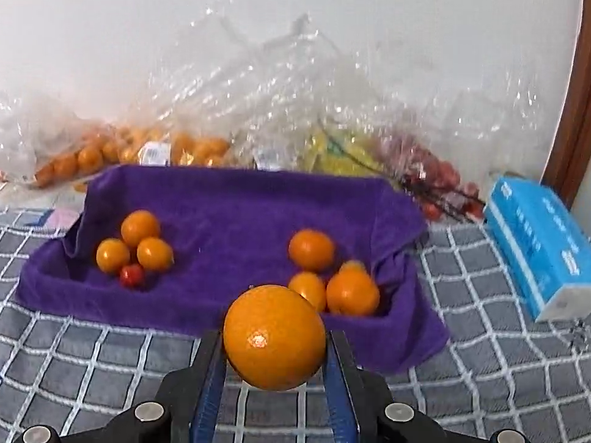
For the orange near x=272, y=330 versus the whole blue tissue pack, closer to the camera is the orange.
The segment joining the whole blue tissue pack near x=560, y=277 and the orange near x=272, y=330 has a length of 29.4cm.
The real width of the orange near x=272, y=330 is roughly 3.3cm.
